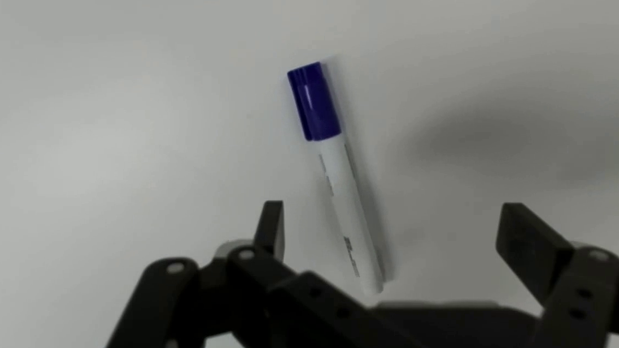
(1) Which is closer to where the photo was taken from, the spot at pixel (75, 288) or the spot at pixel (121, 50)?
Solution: the spot at pixel (121, 50)
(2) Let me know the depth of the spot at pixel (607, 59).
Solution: 18.1 cm
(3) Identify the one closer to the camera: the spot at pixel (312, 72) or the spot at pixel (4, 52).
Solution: the spot at pixel (312, 72)
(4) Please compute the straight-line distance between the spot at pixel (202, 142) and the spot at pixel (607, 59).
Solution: 20.7 cm
